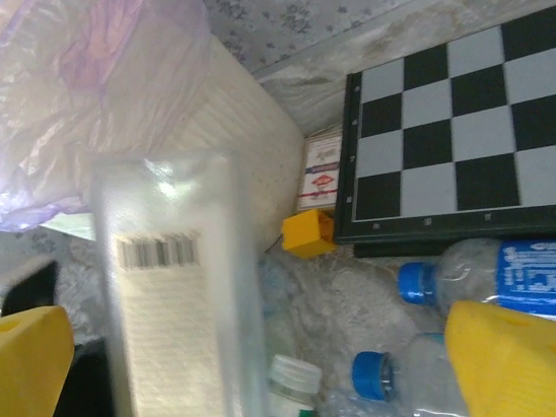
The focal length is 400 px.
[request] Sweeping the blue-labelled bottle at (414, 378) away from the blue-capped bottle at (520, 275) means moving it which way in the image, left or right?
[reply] left
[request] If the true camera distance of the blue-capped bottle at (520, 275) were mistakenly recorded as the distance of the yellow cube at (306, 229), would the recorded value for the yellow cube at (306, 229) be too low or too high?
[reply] too low
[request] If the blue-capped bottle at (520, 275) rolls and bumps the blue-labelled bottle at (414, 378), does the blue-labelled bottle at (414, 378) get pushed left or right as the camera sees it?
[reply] left
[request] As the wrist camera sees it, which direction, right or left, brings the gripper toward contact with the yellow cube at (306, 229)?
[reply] right
